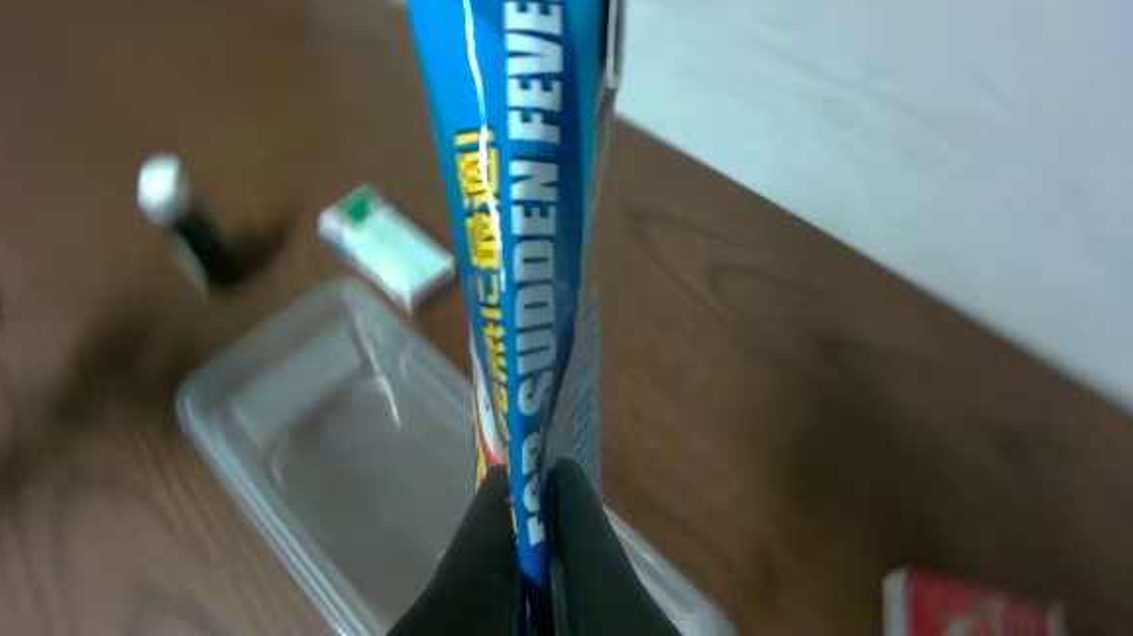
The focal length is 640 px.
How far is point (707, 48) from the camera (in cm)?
52.1
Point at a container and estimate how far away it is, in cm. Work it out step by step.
Location: (324, 411)
Edges: (258, 526), (460, 373)
Size in the image = √((460 − 258)² + (526 − 373)²) = 253 px
Physical size ≈ 17.3 cm
Depth = focal length × physical size / size in the image = 640 × 17.3 / 253 = 43.8 cm
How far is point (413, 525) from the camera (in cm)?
42.6
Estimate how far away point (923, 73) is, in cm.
41.3
